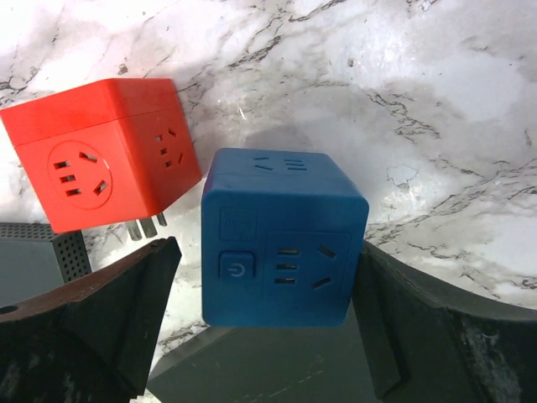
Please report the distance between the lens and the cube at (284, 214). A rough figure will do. 0.11m
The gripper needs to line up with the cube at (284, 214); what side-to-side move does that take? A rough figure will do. 0.01m to the right
